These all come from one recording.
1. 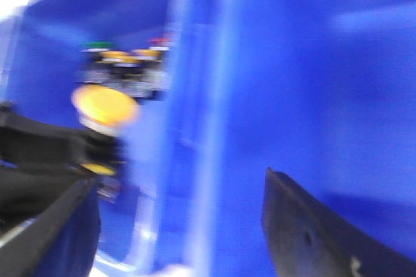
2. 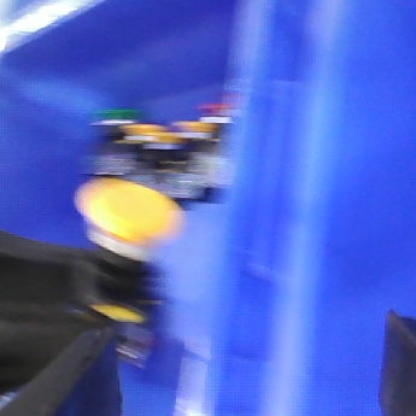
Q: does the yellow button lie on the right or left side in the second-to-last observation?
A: left
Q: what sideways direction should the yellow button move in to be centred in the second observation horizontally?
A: right
